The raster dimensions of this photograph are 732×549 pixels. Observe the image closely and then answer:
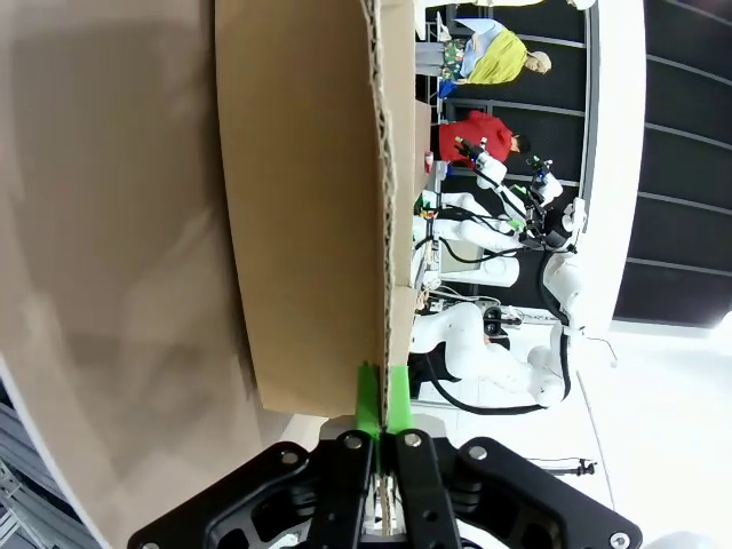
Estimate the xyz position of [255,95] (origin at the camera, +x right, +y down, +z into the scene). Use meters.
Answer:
(-0.055, -0.093, 0.189)

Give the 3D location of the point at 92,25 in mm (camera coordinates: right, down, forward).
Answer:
(-111, -104, 119)

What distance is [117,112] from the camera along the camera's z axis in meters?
0.15

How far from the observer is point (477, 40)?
101.76 inches

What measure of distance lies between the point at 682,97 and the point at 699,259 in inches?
83.01

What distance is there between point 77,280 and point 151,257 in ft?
0.15

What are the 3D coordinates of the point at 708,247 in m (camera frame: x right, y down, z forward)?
(4.527, -0.437, 4.118)

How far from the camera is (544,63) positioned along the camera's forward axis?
8.863ft

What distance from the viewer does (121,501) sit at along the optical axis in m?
0.16

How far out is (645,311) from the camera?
469.7 cm

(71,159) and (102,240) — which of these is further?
(102,240)

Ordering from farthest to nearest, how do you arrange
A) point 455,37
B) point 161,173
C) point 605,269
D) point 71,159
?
1. point 605,269
2. point 455,37
3. point 161,173
4. point 71,159

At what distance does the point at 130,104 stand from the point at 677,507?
3775 mm

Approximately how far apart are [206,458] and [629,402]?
4455mm

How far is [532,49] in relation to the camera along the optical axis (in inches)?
153.36

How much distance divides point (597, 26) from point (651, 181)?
1.92 metres

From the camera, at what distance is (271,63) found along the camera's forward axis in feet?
0.58

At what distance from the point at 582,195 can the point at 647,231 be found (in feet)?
3.34

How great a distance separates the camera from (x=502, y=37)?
8.450 feet

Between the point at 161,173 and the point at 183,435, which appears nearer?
the point at 161,173

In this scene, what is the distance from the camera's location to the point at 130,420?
0.17 meters

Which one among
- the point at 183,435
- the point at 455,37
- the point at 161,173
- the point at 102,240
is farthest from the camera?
the point at 455,37
